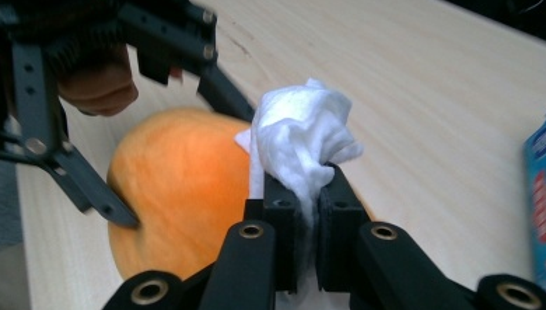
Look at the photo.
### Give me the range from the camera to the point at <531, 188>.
23.0 centimetres.

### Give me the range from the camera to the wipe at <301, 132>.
8.9 centimetres.

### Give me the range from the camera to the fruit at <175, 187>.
10.4 centimetres.

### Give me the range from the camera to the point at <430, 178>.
25.5 centimetres.

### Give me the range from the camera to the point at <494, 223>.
22.7 centimetres.

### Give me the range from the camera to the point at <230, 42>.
40.2 centimetres.

